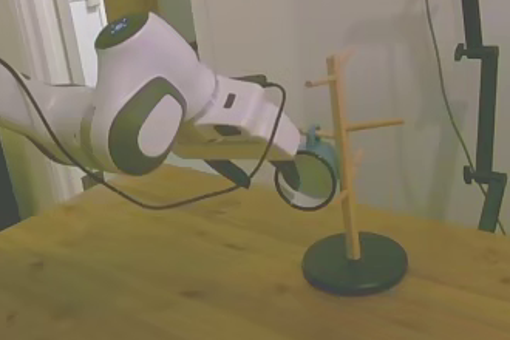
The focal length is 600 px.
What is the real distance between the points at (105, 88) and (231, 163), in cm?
28.5
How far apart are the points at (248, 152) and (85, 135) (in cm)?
22.4
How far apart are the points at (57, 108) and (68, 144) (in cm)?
4.6
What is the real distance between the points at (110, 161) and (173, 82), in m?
0.11
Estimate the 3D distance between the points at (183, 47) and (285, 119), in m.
0.16
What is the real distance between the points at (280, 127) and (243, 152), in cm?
7.6
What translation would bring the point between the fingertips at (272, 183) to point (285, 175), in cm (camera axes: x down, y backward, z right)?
-2.0, 6.3, 1.3
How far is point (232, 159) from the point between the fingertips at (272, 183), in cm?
6.8
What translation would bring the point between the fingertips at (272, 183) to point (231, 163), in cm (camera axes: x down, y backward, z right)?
-3.1, 1.0, -6.1
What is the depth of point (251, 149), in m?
0.77
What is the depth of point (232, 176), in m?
0.88
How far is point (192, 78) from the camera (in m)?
0.69
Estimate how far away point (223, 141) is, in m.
0.78
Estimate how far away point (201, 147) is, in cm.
81.3
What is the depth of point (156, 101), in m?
0.64
